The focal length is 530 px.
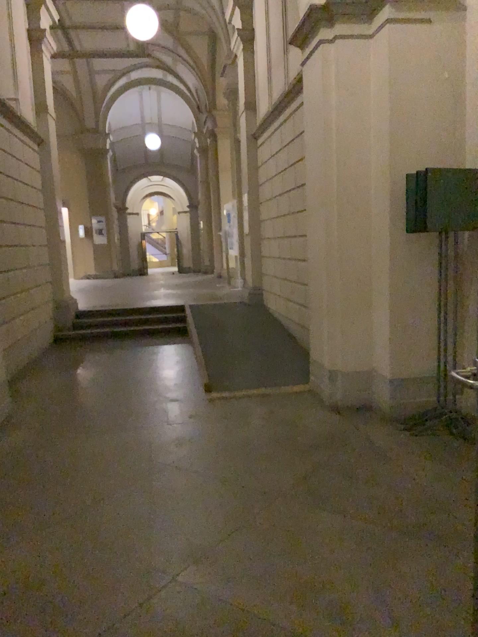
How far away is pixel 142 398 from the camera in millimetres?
4797

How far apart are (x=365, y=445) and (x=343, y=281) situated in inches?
52.9

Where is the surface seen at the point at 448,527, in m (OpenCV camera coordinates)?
(1.00, 1.03, 2.52)

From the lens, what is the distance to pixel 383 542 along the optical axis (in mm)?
2424

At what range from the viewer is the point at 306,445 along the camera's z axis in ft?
11.8

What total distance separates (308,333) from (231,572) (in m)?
2.65

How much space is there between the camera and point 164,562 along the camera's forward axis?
2.34 meters

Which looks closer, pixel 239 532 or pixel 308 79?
pixel 239 532

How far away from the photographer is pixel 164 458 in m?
3.47

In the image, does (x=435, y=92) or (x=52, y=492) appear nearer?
(x=52, y=492)

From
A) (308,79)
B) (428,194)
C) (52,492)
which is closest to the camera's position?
(52,492)

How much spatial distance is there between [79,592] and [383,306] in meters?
2.76

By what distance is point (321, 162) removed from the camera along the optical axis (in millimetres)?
4145

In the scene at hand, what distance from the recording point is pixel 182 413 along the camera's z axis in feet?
14.3

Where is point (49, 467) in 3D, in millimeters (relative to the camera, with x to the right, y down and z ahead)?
(-1196, 994, 3377)

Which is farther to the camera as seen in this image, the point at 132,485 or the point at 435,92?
the point at 435,92

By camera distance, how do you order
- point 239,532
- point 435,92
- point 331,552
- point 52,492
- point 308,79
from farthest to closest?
point 308,79, point 435,92, point 52,492, point 239,532, point 331,552

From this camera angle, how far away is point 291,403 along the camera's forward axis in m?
4.53

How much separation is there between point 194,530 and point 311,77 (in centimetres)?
335

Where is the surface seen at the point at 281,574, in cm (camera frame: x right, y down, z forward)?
(18, 110, 223)

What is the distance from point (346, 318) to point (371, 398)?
663 millimetres

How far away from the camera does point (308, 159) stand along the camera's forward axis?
420cm

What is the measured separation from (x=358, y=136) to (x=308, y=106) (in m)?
0.46
